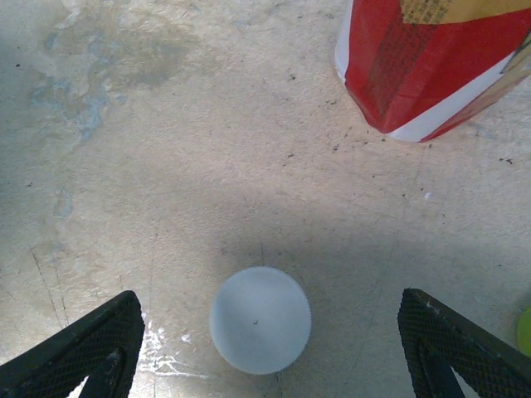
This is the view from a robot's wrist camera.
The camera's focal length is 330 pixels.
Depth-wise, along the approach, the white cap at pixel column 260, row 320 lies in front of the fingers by 2 cm.
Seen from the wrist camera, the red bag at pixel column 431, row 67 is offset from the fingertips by 5 cm to the right.
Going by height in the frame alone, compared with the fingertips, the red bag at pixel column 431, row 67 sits higher.
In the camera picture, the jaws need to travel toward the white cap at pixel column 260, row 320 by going down.
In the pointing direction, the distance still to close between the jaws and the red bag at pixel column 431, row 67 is 4 cm.
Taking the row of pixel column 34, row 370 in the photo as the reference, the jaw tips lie above it.
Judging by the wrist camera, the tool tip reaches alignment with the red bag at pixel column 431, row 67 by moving up.
